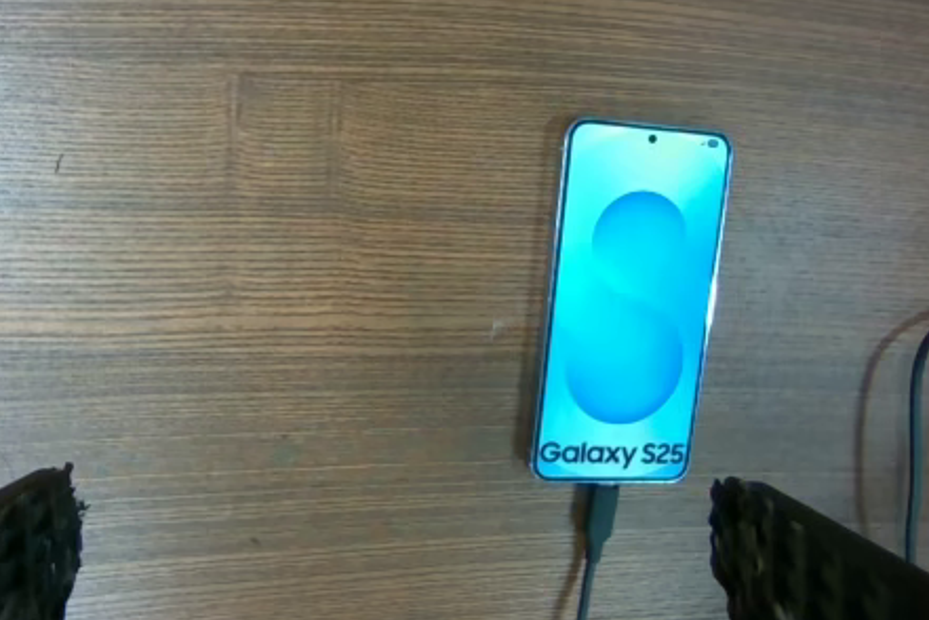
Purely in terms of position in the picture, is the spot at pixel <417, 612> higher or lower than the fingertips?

lower

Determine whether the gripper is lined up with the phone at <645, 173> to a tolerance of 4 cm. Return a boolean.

false

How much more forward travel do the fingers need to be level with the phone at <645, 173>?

185 mm

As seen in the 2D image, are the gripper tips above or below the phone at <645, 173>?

below

